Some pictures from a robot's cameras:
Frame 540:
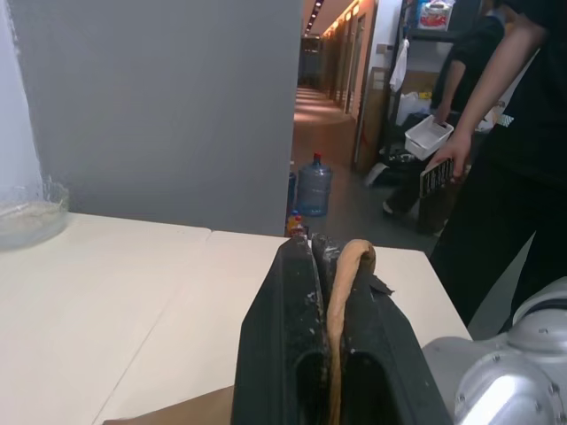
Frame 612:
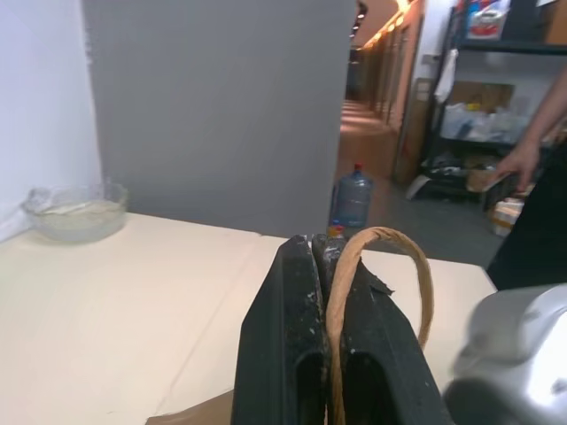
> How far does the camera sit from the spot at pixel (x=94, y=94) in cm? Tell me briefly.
70.8 cm.
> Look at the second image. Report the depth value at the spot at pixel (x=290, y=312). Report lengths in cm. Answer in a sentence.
It's 6.3 cm away.
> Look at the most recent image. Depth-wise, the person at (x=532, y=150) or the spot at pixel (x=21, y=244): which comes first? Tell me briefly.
The spot at pixel (x=21, y=244), I think.
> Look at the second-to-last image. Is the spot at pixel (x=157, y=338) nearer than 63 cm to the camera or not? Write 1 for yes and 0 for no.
1
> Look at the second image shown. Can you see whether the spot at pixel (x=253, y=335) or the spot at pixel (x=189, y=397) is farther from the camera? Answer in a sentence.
The spot at pixel (x=189, y=397) is more distant.
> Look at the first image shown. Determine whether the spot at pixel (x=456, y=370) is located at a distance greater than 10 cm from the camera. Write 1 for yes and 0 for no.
1
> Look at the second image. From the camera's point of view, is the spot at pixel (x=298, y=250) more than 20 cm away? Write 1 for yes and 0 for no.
0
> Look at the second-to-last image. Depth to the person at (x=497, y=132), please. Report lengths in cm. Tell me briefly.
Estimated at 83.7 cm.
